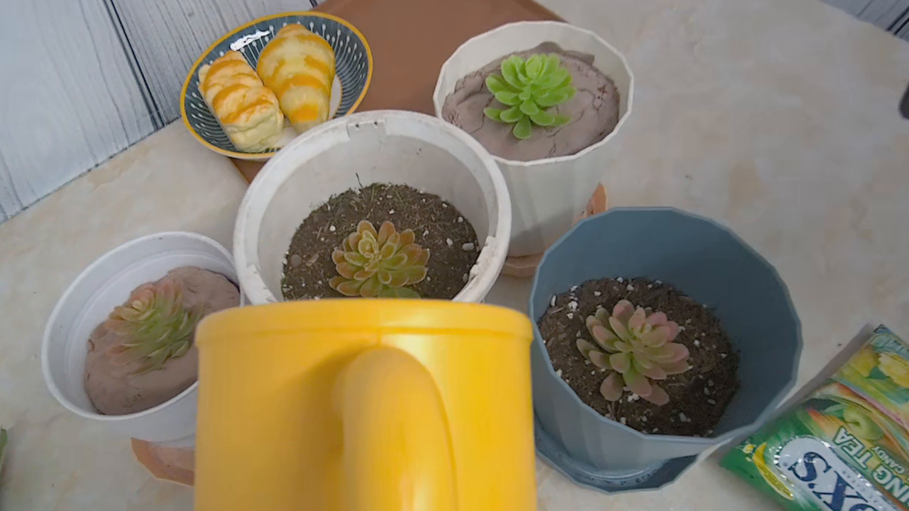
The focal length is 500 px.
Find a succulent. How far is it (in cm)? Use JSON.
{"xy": [637, 350], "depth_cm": 29.6}
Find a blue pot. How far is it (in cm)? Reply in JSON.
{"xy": [662, 244], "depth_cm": 31.3}
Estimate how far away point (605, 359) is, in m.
0.302
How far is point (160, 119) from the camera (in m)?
0.571
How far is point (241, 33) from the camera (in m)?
0.550
